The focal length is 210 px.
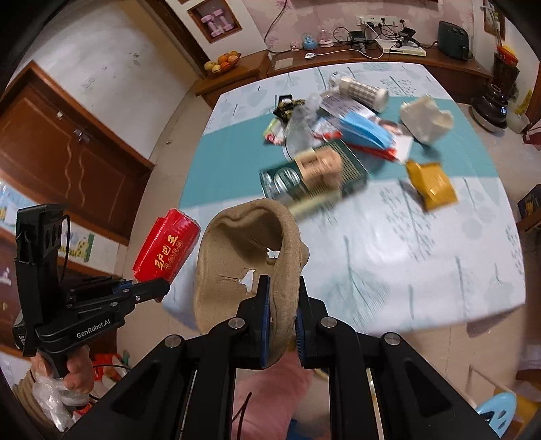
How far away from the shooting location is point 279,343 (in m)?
0.09

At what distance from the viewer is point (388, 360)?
0.181 ft

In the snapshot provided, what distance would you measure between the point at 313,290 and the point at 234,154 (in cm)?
32.2

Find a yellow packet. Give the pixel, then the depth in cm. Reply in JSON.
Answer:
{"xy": [431, 184], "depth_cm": 23.3}

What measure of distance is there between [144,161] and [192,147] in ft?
2.11

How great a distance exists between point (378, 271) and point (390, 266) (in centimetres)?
1.8

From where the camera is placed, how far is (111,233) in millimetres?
1501

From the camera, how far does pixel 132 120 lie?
164.9cm

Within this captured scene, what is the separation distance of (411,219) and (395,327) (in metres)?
0.15

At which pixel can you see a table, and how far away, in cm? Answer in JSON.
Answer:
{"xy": [389, 257], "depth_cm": 25.1}

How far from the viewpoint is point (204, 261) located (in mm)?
148

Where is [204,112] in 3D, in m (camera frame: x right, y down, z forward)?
(-0.861, -1.374, 2.003)

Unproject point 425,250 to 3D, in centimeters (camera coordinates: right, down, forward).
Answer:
(20.1, 2.5, 23.4)

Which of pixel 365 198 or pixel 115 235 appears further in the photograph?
pixel 115 235

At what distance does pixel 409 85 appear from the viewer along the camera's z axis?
344 millimetres

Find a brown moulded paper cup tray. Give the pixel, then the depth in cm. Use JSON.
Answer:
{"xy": [243, 261], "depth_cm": 16.0}

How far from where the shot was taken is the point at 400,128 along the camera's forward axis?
295 millimetres

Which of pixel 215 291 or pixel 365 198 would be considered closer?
pixel 215 291

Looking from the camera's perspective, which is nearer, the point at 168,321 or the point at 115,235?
the point at 168,321

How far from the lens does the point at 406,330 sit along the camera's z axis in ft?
0.69
